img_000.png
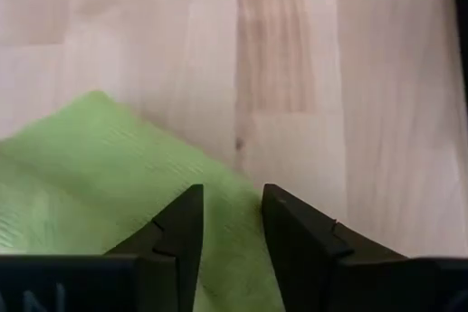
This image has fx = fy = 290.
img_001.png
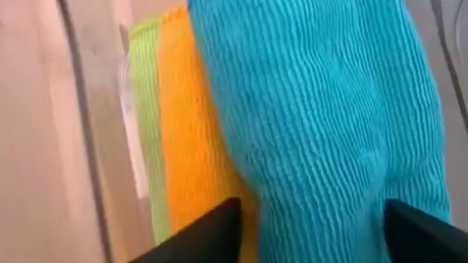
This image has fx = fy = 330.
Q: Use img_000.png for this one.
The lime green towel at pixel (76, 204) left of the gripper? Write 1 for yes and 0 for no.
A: 1
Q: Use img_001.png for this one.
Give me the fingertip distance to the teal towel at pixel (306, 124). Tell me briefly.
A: 0.036 m.
